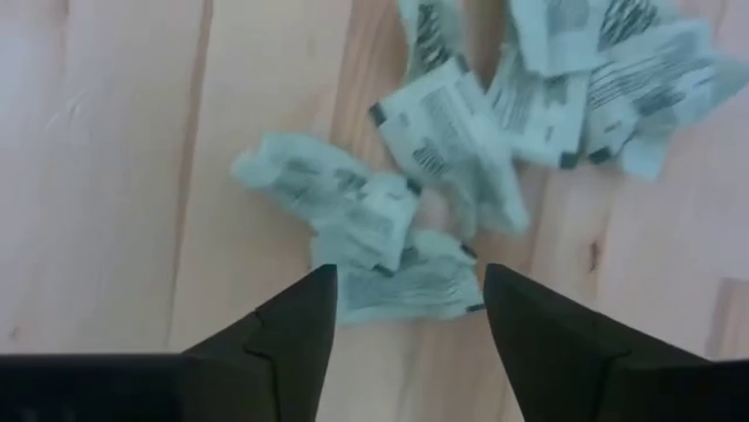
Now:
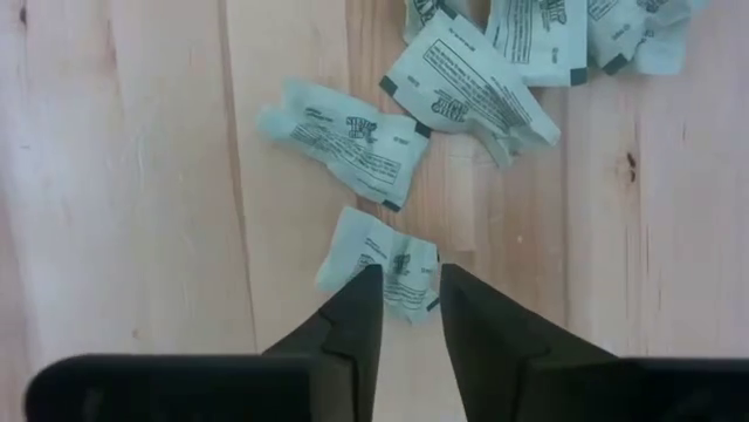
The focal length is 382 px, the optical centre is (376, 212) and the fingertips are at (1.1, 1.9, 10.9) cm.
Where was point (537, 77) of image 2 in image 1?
[528, 151]
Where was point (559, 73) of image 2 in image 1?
[550, 152]
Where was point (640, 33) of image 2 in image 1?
[629, 132]
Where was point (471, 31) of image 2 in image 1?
[473, 89]
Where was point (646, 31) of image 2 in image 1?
[634, 131]
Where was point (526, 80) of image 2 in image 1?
[516, 151]
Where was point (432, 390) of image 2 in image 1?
out of view
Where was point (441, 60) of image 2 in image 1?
[438, 111]
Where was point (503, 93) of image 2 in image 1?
[488, 165]
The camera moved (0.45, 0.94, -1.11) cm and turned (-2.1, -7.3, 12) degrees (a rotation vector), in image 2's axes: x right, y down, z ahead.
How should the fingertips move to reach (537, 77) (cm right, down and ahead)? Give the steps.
Same point in image 1: (528, 151)
Lens distortion: small
Corrected for the turn = (528, 151) rotated by (2.1, 7.3, -12) degrees = (570, 95)
Parallax in x = 570 - 537 = 33 px
Pixels from centre = 570 - 376 = 194 px
Depth = (focal length * move right - pixels from centre * move ahead) / parallax = (382 * 0.45 - 194 * (-1.11)) / 33 = (171.9 - (-215.34)) / 33 = 387.24 / 33 = 11.7 cm
Right of the camera = (x - centre x) * depth / focal length = (537 - 376) * 11.7 / 382 = 4.9 cm
Down from the camera = (y - centre y) * depth / focal length = (77 - 212) * 11.7 / 382 = -4.1 cm
Offset = (right, down, depth) - fingertips = (4.9, -4.1, 11.7) - (1.1, 1.9, 10.9) = (3.8, -6.0, 0.8) cm
Would closing now pinch that exact spot? no
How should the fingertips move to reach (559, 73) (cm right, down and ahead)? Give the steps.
Same point in image 1: (550, 152)
Lens distortion: small
Corrected for the turn = (550, 152) rotated by (2.1, 7.3, -12) degrees = (595, 90)
Parallax in x = 595 - 559 = 36 px
Pixels from centre = 595 - 376 = 219 px
Depth = (focal length * move right - pixels from centre * move ahead) / parallax = (382 * 0.45 - 219 * (-1.11)) / 36 = (171.9 - (-243.09)) / 36 = 414.99 / 36 = 11.5 cm
Right of the camera = (x - centre x) * depth / focal length = (559 - 376) * 11.5 / 382 = 5.5 cm
Down from the camera = (y - centre y) * depth / focal length = (73 - 212) * 11.5 / 382 = -4.2 cm
Offset = (right, down, depth) - fingertips = (5.5, -4.2, 11.5) - (1.1, 1.9, 10.9) = (4.4, -6.1, 0.6) cm
Would closing now pinch that exact spot? no
